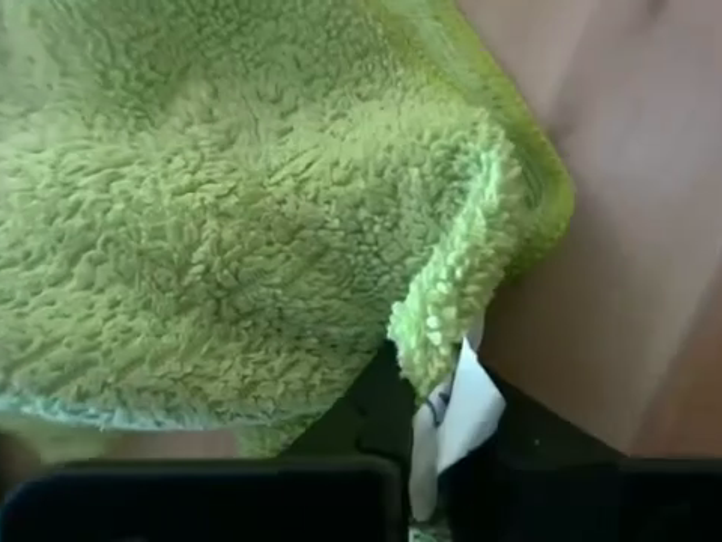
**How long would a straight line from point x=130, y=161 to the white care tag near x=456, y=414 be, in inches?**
3.6 inches

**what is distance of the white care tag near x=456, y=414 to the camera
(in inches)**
3.0 inches

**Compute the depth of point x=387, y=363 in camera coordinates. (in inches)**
3.4 inches

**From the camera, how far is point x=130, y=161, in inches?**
4.5 inches

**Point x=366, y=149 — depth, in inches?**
4.1 inches

